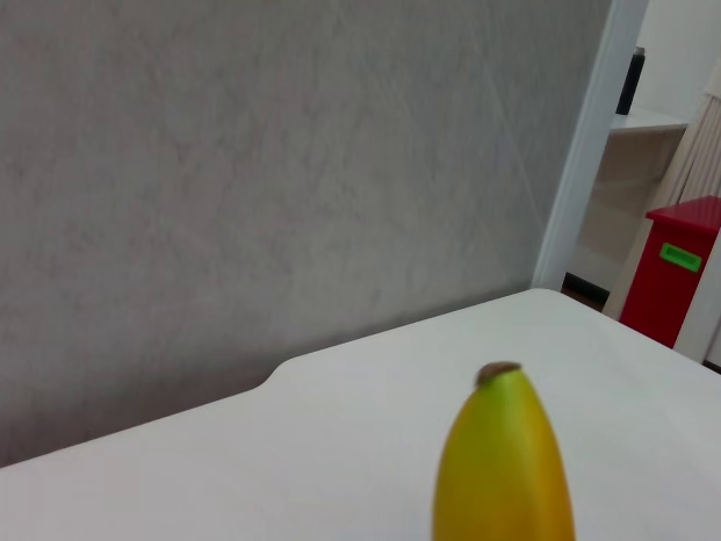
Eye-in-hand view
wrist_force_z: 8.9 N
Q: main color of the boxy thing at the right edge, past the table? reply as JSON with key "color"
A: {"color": "red"}
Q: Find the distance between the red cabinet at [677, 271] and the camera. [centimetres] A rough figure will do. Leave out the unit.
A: 136
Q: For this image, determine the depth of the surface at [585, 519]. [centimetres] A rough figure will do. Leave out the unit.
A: 46
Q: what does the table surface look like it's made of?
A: It looks like a smooth laminate or plastic-type board.
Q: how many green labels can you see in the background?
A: just one
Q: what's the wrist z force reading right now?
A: 8.9 N
